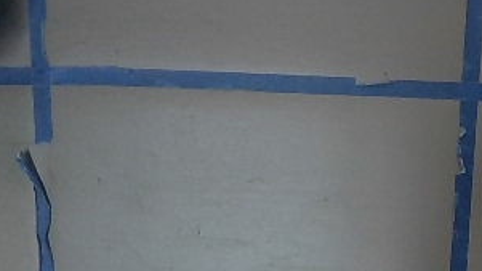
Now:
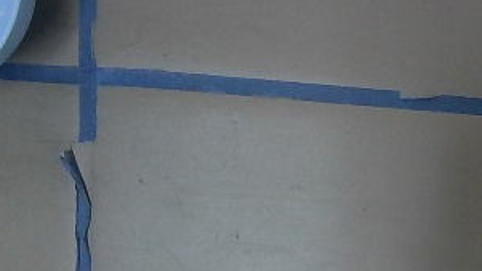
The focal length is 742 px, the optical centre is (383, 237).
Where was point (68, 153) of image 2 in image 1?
[24, 154]
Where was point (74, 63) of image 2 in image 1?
[26, 63]
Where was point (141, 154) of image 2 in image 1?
[98, 153]
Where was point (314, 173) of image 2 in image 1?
[273, 165]
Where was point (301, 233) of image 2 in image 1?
[263, 226]
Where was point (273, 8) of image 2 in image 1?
[223, 0]
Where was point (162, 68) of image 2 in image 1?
[115, 64]
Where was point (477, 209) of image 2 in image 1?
[440, 194]
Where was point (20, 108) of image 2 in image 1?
out of view
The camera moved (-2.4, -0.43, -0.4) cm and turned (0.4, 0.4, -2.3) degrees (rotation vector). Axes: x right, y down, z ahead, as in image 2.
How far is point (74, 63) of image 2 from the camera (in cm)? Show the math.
Same point in image 1: (26, 63)
Lens distortion: small
Without the rotation = (26, 63) rotated by (-0.4, -0.4, 2.3) degrees = (27, 54)
Shift in x = 27 - 74 = -47 px
Pixels from centre = 27 - 383 = -356 px
Depth = (focal length * move right - pixels from centre * move ahead) / shift = (742 * (-2.4) - (-356) * (-0.4)) / (-47) = (-1780.8 - 142.4) / (-47) = -1923.2 / (-47) = 40.9 cm
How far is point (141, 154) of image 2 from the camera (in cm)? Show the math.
Same point in image 1: (98, 153)
Lens distortion: small
Without the rotation = (98, 153) rotated by (-0.4, -0.4, 2.3) degrees = (96, 147)
Shift in x = 96 - 141 = -45 px
Pixels from centre = 96 - 383 = -287 px
Depth = (focal length * move right - pixels from centre * move ahead) / shift = (742 * (-2.4) - (-287) * (-0.4)) / (-45) = (-1780.8 - 114.8) / (-45) = -1895.6 / (-45) = 42.1 cm
